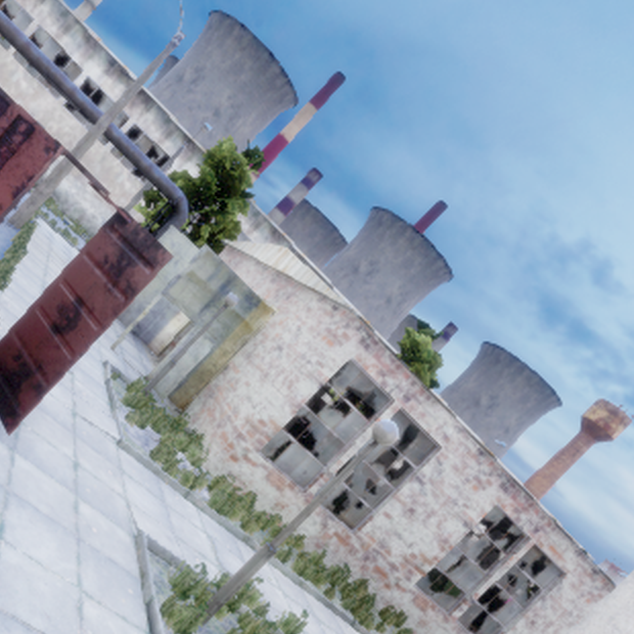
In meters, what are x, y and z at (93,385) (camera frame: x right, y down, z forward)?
(-4.75, 1.45, 13.11)

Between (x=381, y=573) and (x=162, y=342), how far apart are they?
1100 cm

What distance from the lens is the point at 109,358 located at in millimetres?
16689

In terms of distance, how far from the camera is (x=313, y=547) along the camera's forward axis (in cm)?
1651

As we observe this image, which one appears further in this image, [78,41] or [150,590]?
[78,41]

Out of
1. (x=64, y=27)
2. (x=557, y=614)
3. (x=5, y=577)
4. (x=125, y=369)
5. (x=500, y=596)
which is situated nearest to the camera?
(x=5, y=577)

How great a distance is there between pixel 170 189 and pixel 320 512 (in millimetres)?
16150

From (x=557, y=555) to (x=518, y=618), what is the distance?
7.33 feet

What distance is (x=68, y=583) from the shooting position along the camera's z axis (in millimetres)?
5983

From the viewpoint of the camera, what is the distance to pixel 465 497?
17.8m

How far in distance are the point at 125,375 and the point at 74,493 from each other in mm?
8954

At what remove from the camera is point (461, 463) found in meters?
17.5

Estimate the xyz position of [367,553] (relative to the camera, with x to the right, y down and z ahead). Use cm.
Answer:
(120, 624, 1714)

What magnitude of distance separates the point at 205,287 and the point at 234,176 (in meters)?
12.8

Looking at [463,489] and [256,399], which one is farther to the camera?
[463,489]

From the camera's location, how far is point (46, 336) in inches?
316

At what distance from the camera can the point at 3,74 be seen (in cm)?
4055

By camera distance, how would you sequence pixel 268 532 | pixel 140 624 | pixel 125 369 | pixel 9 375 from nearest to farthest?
pixel 140 624 → pixel 9 375 → pixel 268 532 → pixel 125 369

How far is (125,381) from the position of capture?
15.8m

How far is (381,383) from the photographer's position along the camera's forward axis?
16.1 m

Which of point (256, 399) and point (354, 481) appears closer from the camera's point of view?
point (256, 399)

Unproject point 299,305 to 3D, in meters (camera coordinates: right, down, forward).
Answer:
(-0.60, -0.24, 17.71)

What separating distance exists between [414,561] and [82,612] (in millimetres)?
13345
